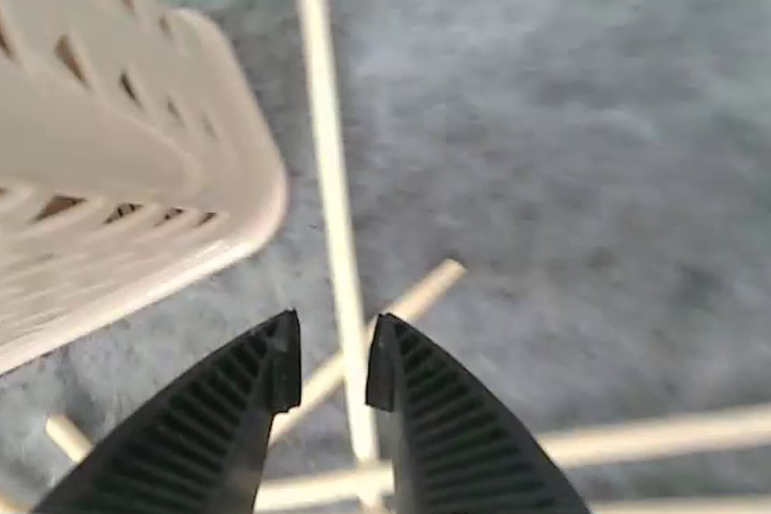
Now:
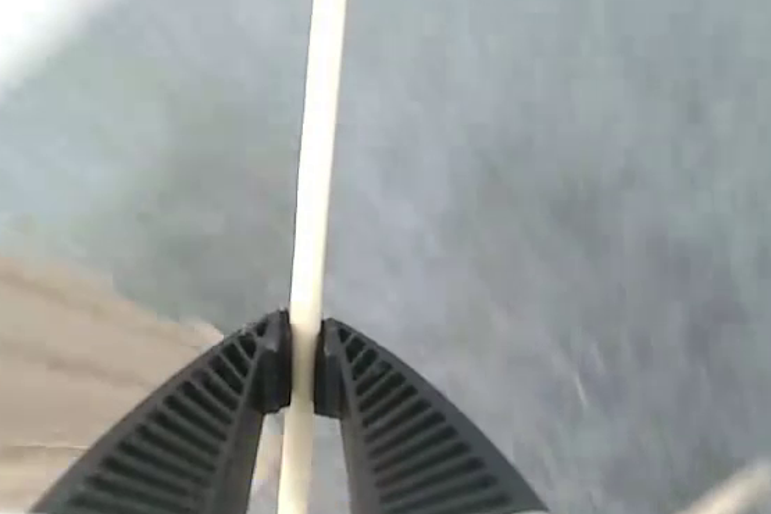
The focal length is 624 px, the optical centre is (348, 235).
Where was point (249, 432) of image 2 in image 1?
on the gripper
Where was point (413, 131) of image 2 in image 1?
out of view
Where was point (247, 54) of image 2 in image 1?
out of view
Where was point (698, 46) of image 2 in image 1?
out of view
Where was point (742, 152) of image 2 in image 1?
out of view
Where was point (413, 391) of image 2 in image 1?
on the gripper
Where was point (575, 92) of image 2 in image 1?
out of view
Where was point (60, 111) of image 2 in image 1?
out of view
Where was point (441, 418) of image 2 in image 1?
on the gripper
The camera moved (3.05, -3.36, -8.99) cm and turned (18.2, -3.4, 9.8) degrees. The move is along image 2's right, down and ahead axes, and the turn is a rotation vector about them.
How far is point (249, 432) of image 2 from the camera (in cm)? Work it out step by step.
In image 1: it moves with the camera, so can't triangulate
Estimated depth: about 10.6 cm
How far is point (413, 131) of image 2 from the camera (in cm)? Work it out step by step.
In image 1: out of view, so can't triangulate
Estimated depth: about 26.7 cm
